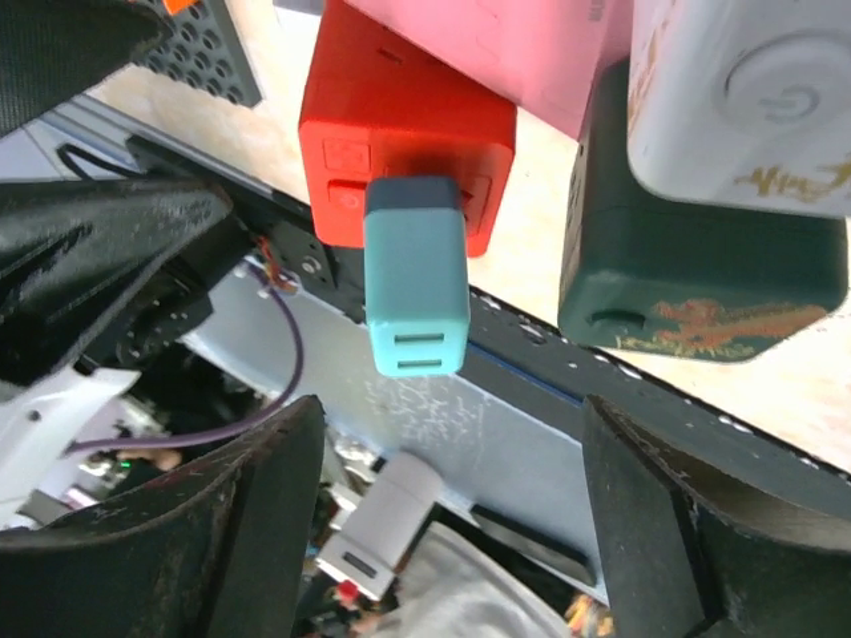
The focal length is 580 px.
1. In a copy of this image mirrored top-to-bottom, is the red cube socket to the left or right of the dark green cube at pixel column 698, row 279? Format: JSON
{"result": "left"}
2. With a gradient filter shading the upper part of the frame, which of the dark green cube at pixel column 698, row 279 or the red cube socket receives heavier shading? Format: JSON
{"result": "the red cube socket"}
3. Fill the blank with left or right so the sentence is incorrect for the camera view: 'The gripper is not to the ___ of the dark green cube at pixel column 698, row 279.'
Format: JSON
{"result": "left"}
